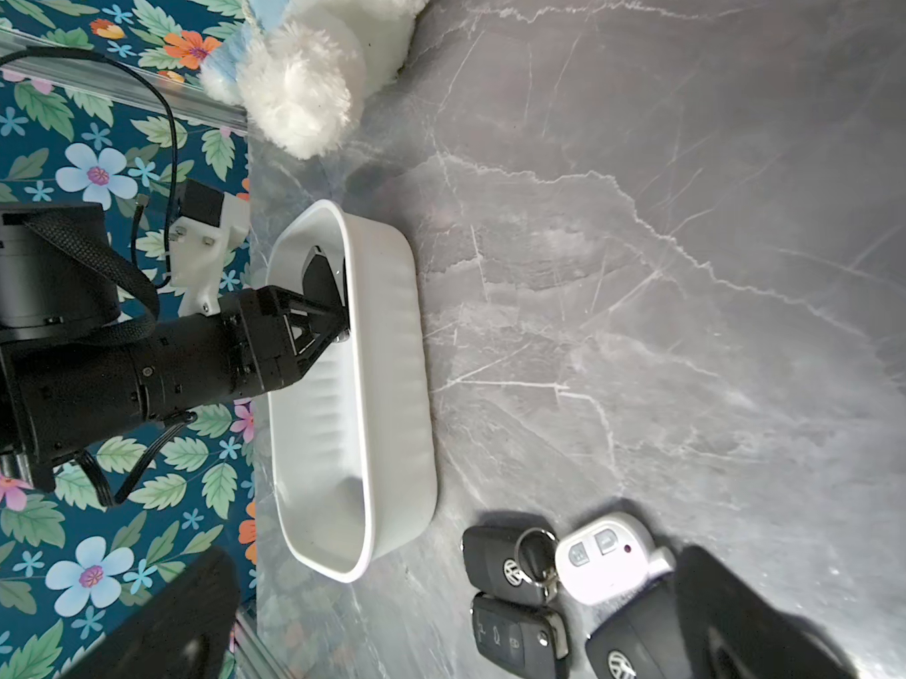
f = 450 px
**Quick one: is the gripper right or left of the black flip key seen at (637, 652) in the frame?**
Left.

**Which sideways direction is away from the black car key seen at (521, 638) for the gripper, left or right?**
Left.

